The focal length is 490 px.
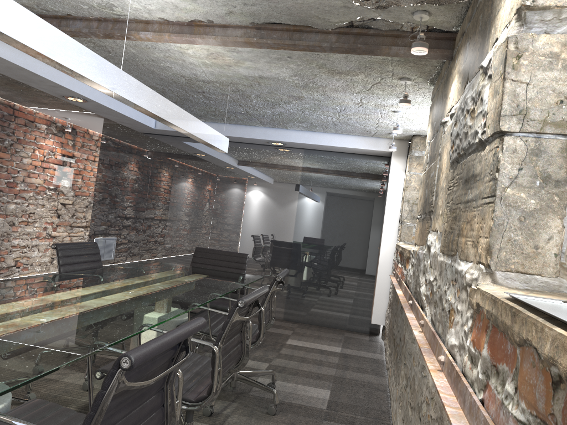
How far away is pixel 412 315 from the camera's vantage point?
2326mm

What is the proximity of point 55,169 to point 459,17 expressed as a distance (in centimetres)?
462

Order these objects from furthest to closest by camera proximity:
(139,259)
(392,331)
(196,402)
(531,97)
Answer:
(139,259) > (392,331) > (196,402) > (531,97)

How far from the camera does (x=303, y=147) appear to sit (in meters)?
5.65

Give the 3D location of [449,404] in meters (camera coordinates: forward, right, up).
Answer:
(1.14, 0.39, -0.44)

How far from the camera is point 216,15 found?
8.16 feet

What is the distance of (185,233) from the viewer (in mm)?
5970

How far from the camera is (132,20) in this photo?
8.81 ft

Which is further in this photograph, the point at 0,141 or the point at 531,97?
the point at 0,141

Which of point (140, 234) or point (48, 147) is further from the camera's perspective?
point (140, 234)

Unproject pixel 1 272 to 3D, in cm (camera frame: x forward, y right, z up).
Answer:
(479, -275, -59)

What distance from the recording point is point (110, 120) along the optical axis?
6197mm

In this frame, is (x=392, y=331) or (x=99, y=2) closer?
(x=99, y=2)

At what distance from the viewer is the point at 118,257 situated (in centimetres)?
612

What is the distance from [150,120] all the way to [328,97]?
2.52 m

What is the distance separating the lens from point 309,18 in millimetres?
2385

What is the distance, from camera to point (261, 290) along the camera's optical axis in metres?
2.23

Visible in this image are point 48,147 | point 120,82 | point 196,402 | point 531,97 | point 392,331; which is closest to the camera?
point 531,97

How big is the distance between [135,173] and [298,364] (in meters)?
3.35

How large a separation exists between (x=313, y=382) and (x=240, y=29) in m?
2.49

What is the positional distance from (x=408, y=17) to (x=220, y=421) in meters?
2.31

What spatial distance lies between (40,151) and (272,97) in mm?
2695

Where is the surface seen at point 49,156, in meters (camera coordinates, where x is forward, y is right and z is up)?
(5.27, -2.52, 0.60)
